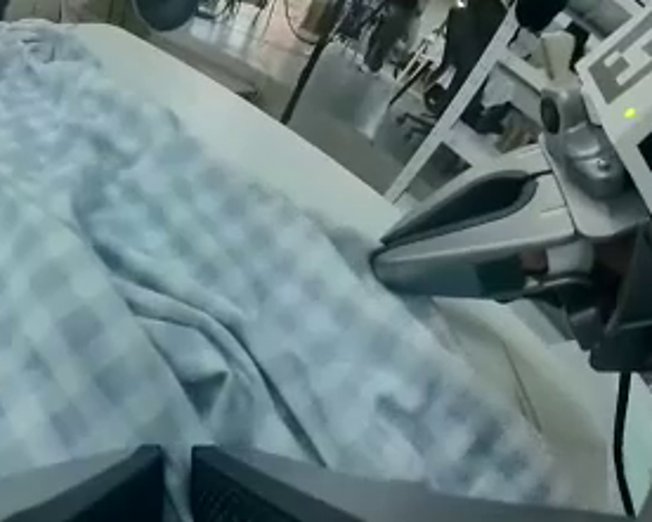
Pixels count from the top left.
The range from the camera to the spot at pixel [27, 308] is nine centimetres.
Of the spot at pixel [412, 114] and the spot at pixel [334, 362], the camera is farther from the spot at pixel [412, 114].
The spot at pixel [476, 83] sits one hundred thirty-two centimetres from the camera.
The range from the camera to the spot at pixel [187, 397] is ten centimetres.
Checking the spot at pixel [187, 164] against the spot at pixel [171, 445], the one with less depth is the spot at pixel [171, 445].
Going straight from the spot at pixel [476, 83] to the spot at pixel [187, 397] covers one hundred fifty-two centimetres.
